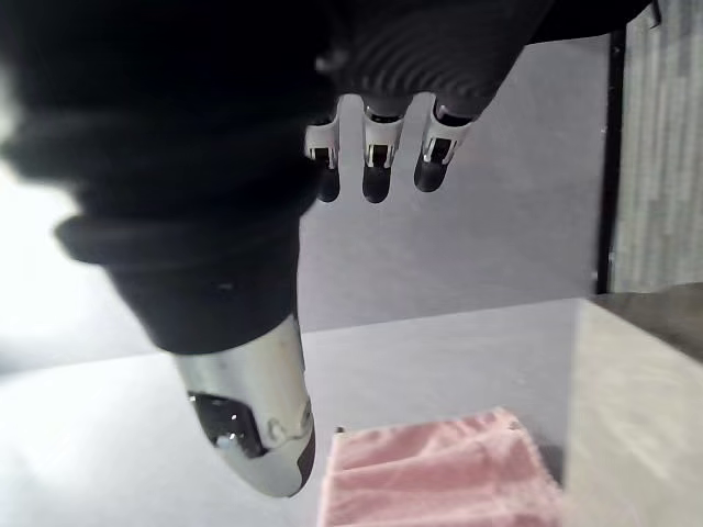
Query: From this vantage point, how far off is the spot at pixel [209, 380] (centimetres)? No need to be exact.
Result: Estimated at 6 cm.
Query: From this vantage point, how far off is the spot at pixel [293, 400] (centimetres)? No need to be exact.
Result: Estimated at 8 cm.
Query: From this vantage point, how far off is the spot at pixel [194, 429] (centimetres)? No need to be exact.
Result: Estimated at 91 cm.
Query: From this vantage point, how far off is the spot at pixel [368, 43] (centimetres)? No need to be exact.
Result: Estimated at 5 cm.
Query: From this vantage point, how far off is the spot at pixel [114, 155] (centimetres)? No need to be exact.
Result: Estimated at 4 cm.
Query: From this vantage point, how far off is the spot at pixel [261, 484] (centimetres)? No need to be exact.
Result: Estimated at 9 cm.
